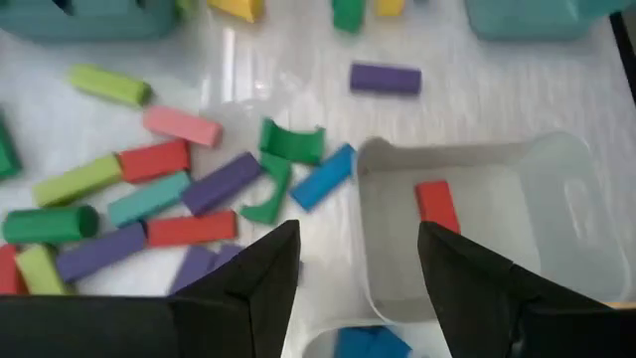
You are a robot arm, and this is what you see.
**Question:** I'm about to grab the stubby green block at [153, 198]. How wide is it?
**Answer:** 2.6 cm

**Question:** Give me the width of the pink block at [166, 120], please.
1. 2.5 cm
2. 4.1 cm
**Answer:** 1

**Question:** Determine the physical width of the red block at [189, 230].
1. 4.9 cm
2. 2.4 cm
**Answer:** 2

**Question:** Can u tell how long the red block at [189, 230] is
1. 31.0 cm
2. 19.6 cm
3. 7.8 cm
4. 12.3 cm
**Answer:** 3

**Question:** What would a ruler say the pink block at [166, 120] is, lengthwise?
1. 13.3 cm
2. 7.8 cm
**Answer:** 2

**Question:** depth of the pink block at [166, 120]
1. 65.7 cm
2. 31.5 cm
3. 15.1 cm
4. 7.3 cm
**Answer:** 2

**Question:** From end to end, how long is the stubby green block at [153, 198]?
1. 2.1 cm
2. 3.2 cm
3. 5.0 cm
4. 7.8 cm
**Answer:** 4

